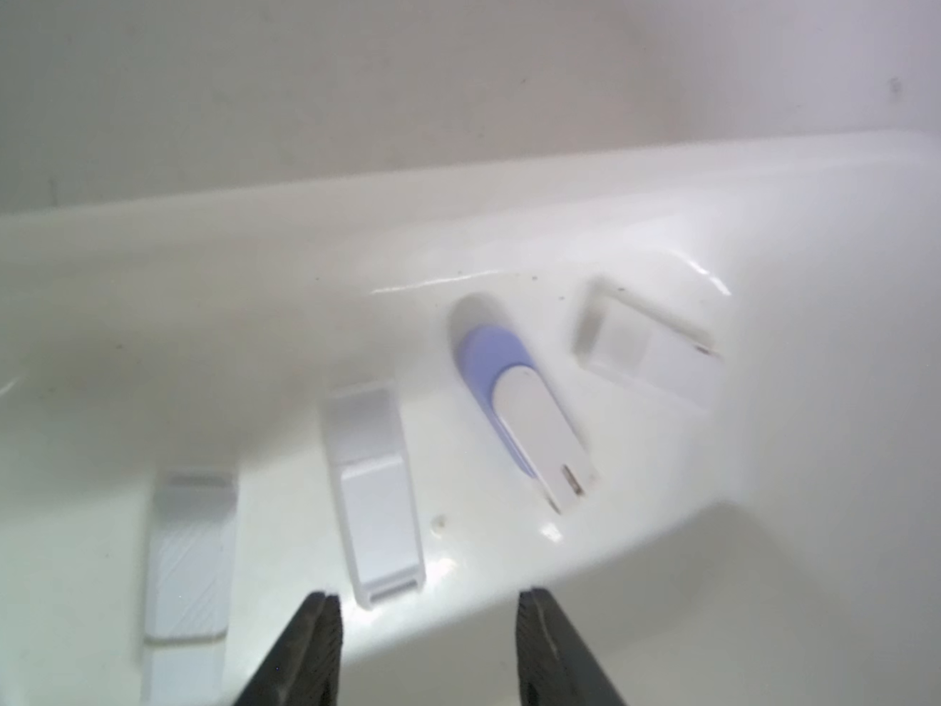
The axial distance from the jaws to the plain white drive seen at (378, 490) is 4 centimeters.
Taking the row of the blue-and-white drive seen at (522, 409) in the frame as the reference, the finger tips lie below it.
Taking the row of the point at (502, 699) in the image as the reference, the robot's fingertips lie above it.
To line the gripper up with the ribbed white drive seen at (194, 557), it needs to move 6 centimeters left.
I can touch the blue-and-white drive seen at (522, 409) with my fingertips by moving 2 centimeters right, 1 centimeter up and 5 centimeters forward.
